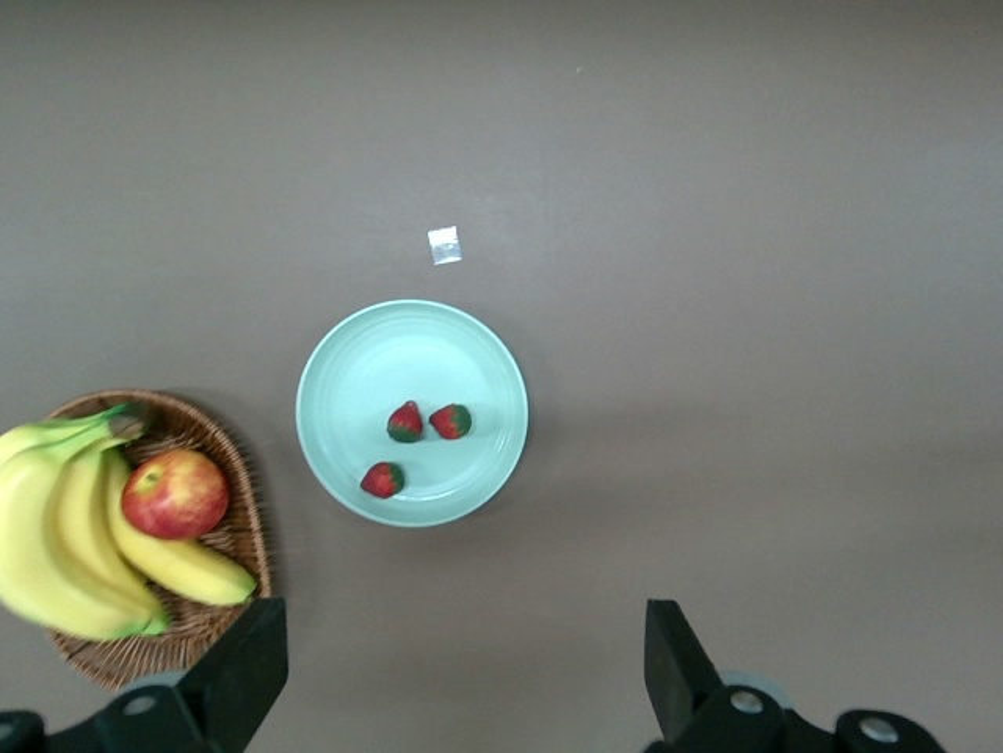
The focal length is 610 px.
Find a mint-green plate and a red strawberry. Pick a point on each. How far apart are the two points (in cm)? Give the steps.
Mint-green plate: at (398, 352), depth ≈ 53.3 cm
Red strawberry: at (384, 479), depth ≈ 52.1 cm
Difference across the image ≈ 11.0 cm
Depth difference = 53.3 - 52.1 = 1.2 cm
Straight-line distance = sqrt(difference across the image^2 + depth difference^2) = sqrt(11.0^2 + 1.2^2) = 11.1 cm
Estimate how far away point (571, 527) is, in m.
0.559
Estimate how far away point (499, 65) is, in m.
0.508
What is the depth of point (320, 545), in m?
0.559
